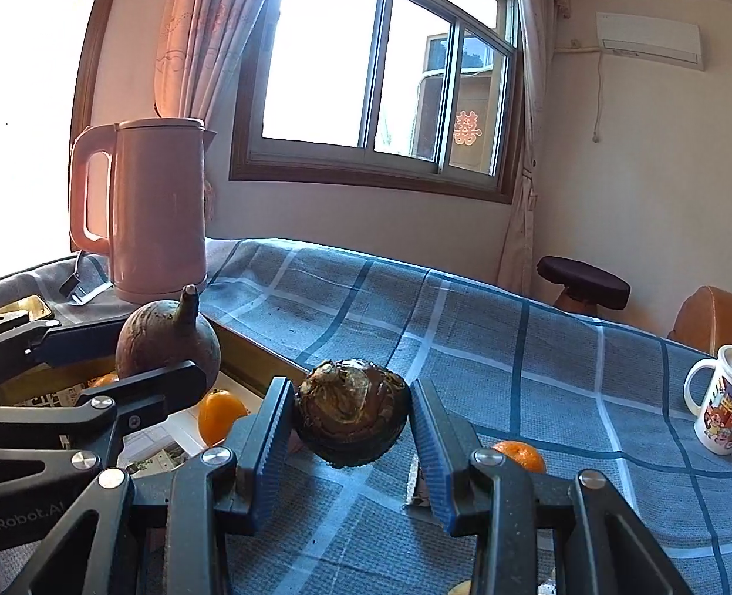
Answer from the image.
What depth would a depth sensor at the camera report for the orange at (x=218, y=414), in centimetres?
20.3 cm

Identify whichever of the dark brown round fruit at (x=354, y=418) and pixel (x=410, y=199) lies farther from the camera.
Pixel (x=410, y=199)

How far does pixel (x=302, y=406) lie from the point of view of this shot, in centimetres?
11.3 cm

Is pixel (x=74, y=111) or pixel (x=98, y=454) the nearer one?
Pixel (x=98, y=454)

Pixel (x=620, y=485) and pixel (x=148, y=170): which of them is farther from the lens?
Pixel (x=148, y=170)

Let me know the depth of pixel (x=242, y=503). (in centimetres)
6.4 cm

Checking: how far is the orange at (x=218, y=414) from the dark brown round fruit at (x=354, y=418), in centimetres?
13.4 cm

